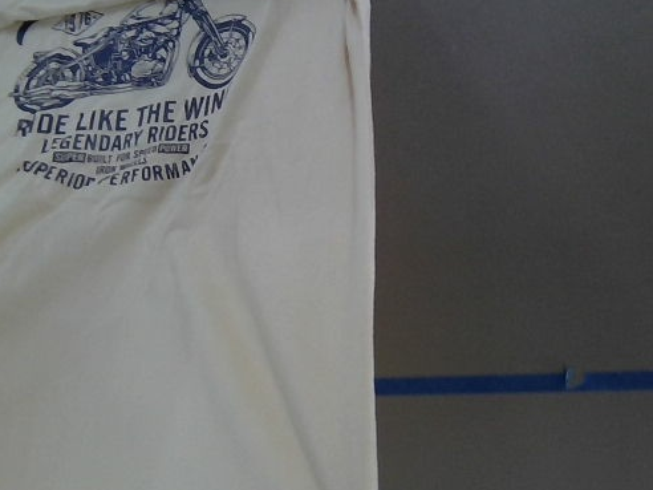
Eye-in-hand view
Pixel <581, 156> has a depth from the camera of 35.1 cm.
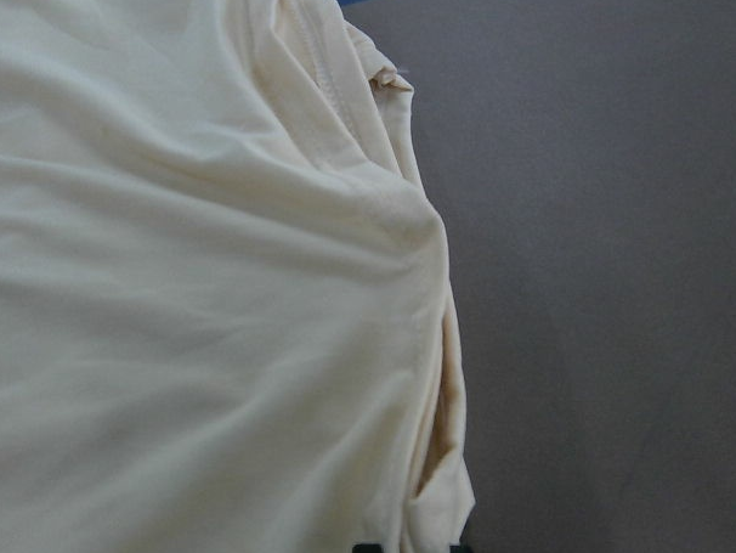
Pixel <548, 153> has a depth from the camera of 22.0 cm.
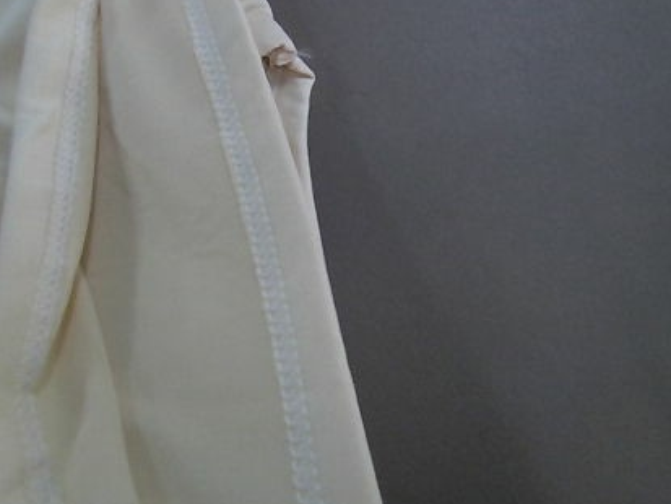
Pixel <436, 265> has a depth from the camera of 22.8 cm.
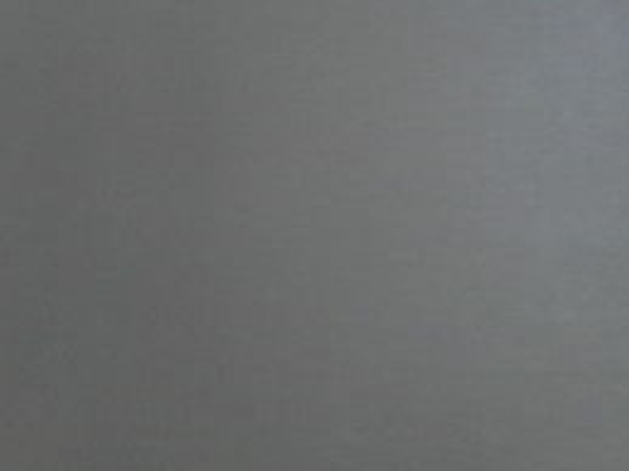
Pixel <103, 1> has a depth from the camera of 39.6 cm.
